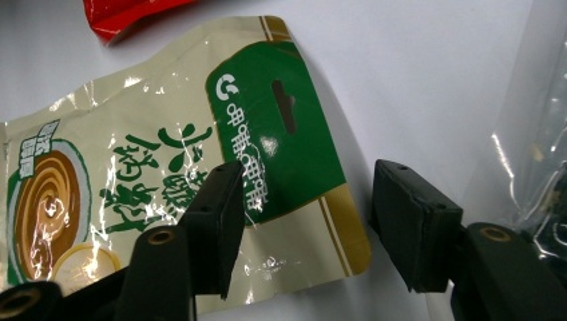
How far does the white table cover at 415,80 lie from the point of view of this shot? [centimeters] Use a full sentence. In this image, the depth of the white table cover at 415,80 is roughly 12.0 centimeters.
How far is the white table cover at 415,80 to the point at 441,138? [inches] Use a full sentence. The 3D distance between the white table cover at 415,80 and the point at 441,138 comes to 1.0 inches.
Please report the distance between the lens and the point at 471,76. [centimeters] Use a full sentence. Looking through the camera, the point at 471,76 is about 11.5 centimeters away.
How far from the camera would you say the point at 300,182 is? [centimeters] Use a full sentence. From the lens, the point at 300,182 is about 10.2 centimeters away.
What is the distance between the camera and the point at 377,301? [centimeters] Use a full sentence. The range from the camera to the point at 377,301 is 10.6 centimeters.
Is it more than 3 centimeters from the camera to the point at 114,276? yep
